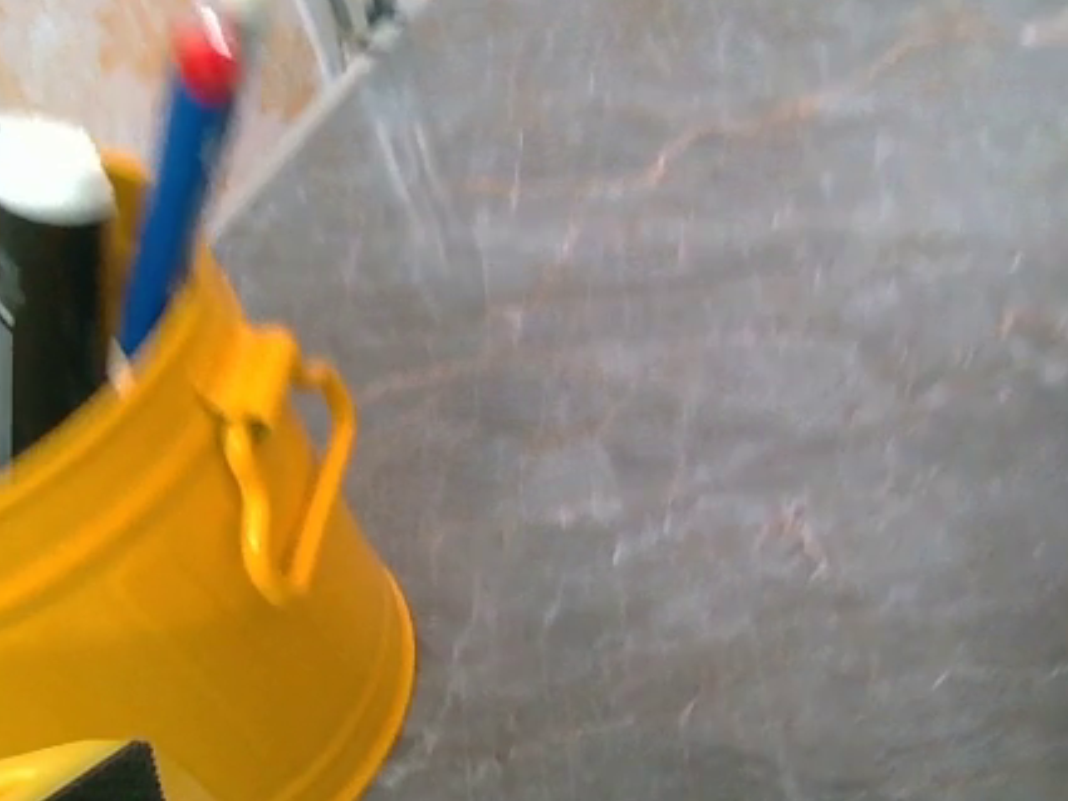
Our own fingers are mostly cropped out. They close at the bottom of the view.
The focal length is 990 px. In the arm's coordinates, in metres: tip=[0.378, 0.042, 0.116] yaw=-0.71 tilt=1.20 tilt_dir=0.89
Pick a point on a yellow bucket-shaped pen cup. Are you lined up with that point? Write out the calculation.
Yellow bucket-shaped pen cup: at (119, 626)
Spot straight below the gripper: below the picture
Offset right in the picture ≈ -0.077 m
Offset up in the picture ≈ 0.036 m
Picture right, in the arm's axes = (cos(yaw), sin(yaw)) = (cos(-0.71), sin(-0.71)) = (0.758, -0.652)
Picture up, in the arm's axes = (-sin(yaw), cos(yaw)) = (0.652, 0.758)
Move = offset right * picture right + offset up * picture up = -0.077 * (0.758, -0.652) + 0.036 * (0.652, 0.758) = (-0.035, 0.077) m
Target = tip + move = (0.378, 0.042) + (-0.035, 0.077) = (0.343, 0.119) m
Distance to move = sqrt((-0.035)^2 + 0.077^2) = 0.085 m
Lined up (within 0.02 m)? 0.085 >= 0.02, so no
